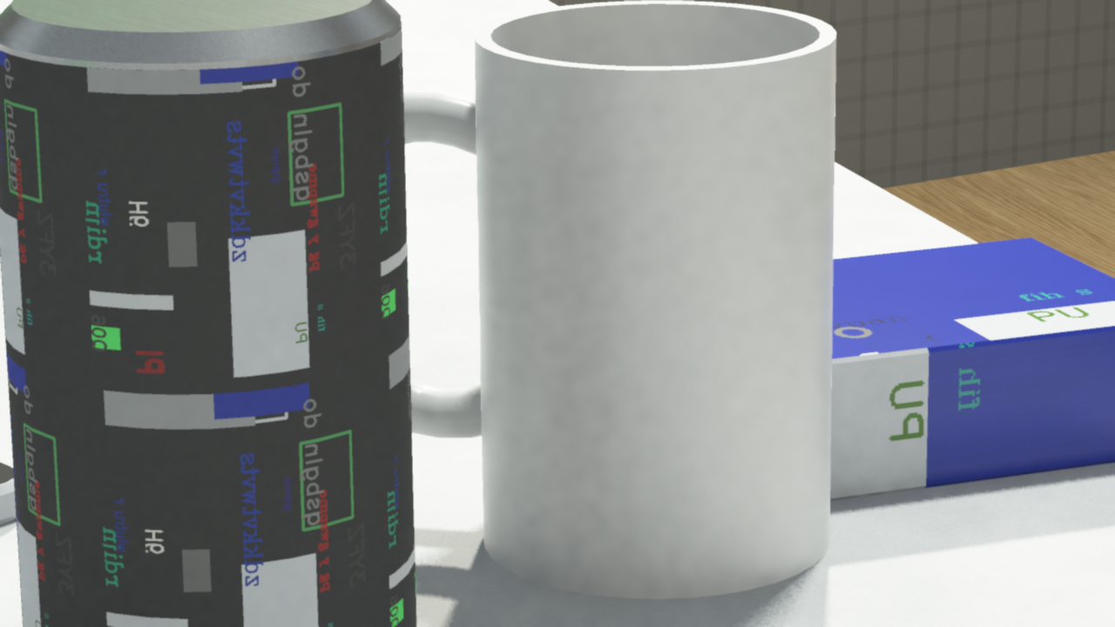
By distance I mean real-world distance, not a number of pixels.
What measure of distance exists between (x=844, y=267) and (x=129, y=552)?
24.1 cm

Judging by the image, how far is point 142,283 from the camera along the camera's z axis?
1.626 ft

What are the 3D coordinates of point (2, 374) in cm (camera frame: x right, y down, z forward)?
(-12.7, 1.4, 73.8)

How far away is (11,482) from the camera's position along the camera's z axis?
640 mm

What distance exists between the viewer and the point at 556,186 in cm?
58.0

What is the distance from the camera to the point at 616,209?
57.7 cm

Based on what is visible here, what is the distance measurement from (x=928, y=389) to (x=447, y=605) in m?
0.115

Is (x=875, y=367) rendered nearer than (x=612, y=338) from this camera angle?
No

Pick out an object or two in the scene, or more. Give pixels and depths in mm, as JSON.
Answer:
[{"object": "box", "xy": [969, 367], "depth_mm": 650}]

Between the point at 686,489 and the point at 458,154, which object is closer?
the point at 686,489

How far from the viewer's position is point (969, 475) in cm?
65.6

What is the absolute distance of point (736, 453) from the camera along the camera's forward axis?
59.1cm

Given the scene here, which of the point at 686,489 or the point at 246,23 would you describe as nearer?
the point at 246,23

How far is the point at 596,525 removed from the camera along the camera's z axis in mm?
594

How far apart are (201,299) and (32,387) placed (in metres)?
0.036

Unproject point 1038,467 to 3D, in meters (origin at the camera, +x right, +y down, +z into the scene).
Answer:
(0.099, 0.032, 0.661)

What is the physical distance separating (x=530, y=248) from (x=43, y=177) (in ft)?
0.382

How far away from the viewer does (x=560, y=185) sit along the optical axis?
0.580 meters
